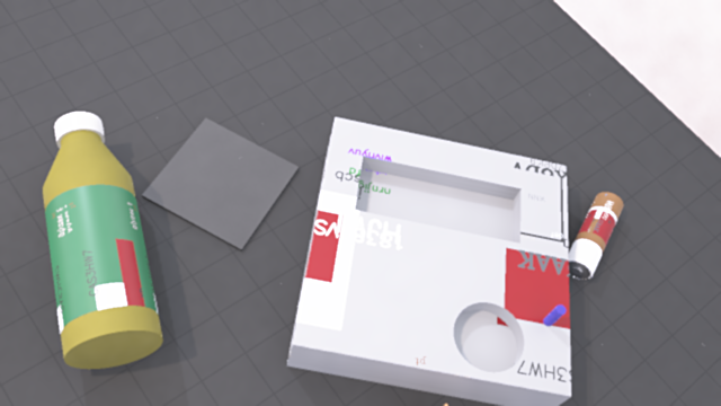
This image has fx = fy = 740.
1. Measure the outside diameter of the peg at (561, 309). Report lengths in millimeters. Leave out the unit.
6
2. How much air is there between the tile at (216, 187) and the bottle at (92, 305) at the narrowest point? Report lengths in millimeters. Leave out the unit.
13
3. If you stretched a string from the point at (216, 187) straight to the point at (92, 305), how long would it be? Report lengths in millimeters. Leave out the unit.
137
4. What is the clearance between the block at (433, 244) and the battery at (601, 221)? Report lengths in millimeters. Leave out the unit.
10
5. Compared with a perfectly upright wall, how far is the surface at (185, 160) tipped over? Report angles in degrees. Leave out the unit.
90
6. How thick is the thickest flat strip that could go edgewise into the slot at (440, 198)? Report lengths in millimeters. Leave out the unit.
44
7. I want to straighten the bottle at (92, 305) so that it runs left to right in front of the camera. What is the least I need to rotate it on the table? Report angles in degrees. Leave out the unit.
72
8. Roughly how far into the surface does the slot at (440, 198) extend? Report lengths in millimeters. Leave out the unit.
16
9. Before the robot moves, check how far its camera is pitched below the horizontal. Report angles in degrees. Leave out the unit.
58
